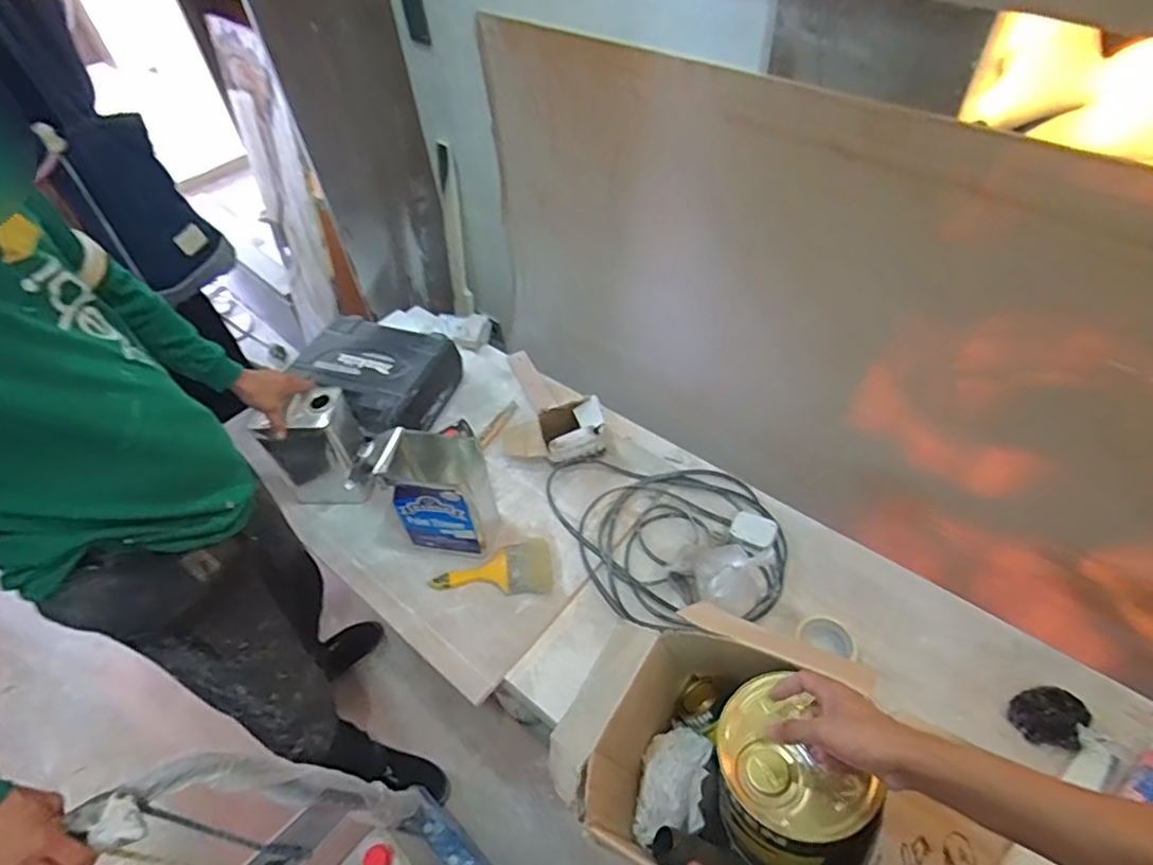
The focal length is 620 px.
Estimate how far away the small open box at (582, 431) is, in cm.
139.2
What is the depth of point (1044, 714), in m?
0.970
